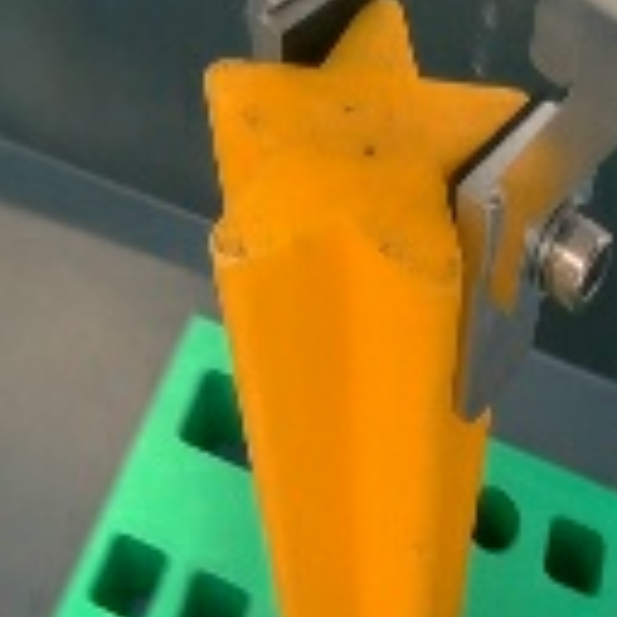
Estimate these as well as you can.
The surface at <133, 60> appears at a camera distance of 47.4 cm.
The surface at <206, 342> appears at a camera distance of 38.9 cm.
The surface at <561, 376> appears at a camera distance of 44.1 cm.
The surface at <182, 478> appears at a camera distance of 35.0 cm.
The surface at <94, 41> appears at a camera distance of 47.7 cm.
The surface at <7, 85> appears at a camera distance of 51.5 cm.
